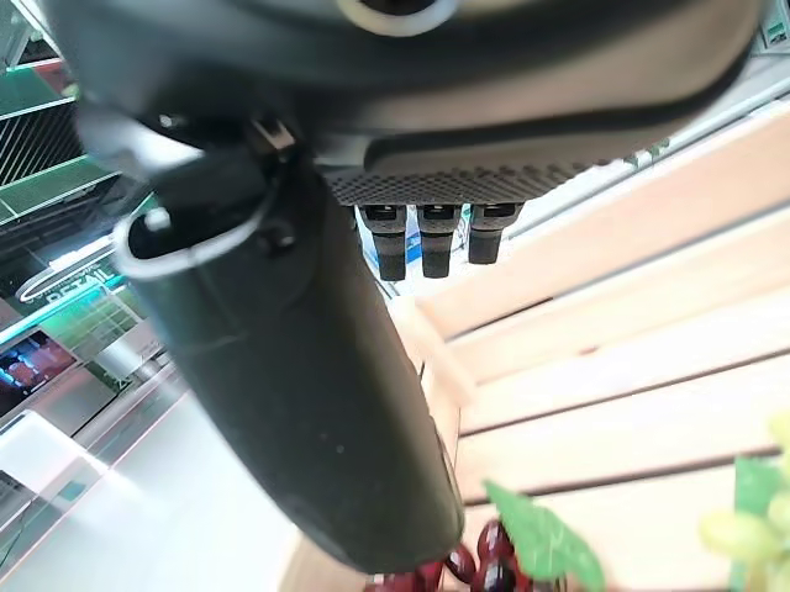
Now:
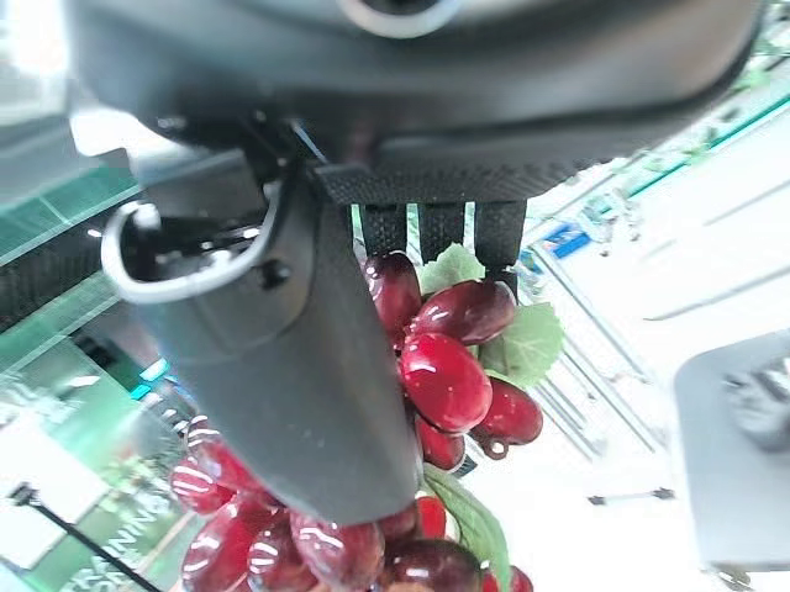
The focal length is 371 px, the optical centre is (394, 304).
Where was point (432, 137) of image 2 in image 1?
on the gripper
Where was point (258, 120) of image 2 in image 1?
on the gripper
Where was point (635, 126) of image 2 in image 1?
on the gripper
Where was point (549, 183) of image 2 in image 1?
on the gripper
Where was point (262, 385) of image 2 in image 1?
moved
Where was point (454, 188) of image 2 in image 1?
on the gripper
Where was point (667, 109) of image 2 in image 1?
on the gripper
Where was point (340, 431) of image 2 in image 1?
moved
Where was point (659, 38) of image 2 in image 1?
on the gripper
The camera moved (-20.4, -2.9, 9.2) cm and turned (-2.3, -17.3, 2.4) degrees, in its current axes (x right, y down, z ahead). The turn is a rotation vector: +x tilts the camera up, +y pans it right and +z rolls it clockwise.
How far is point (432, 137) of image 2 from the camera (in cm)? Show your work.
Same point in image 1: it moves with the camera, so can't triangulate
Estimated depth ≈ 5.2 cm
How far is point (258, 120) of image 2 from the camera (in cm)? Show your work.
Same point in image 1: it moves with the camera, so can't triangulate
Estimated depth ≈ 4.9 cm
